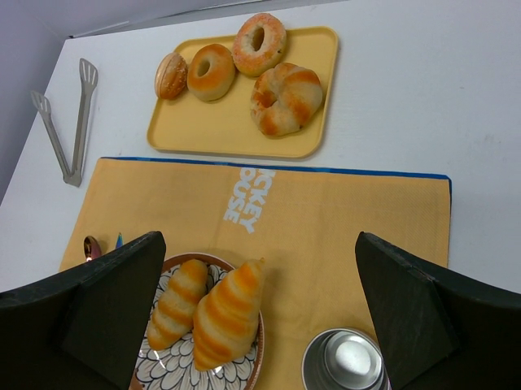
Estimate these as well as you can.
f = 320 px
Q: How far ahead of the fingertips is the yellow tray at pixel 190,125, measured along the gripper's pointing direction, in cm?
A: Along the tool axis, the yellow tray at pixel 190,125 sits beyond the tool tip by 35.6 centimetres.
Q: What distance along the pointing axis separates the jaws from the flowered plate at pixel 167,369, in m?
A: The axial distance from the jaws to the flowered plate at pixel 167,369 is 0.016 metres.
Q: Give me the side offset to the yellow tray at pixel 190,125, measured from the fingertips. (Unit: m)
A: In the left-right direction, the yellow tray at pixel 190,125 is displaced from the claw by 0.114 metres left.
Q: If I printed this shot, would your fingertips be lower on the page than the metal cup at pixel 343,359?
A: No.
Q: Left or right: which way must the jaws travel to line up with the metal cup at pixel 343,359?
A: The metal cup at pixel 343,359 is positioned to the gripper's right.
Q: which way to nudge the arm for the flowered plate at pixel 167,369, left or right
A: In the photo, the flowered plate at pixel 167,369 is found to the left of the gripper.
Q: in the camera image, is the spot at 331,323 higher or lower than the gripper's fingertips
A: In the camera image, the spot at 331,323 appears lower than the gripper's fingertips.
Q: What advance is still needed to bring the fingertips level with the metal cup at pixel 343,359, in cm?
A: The gripper's remaining advance to be level with the metal cup at pixel 343,359 is 0.8 centimetres.
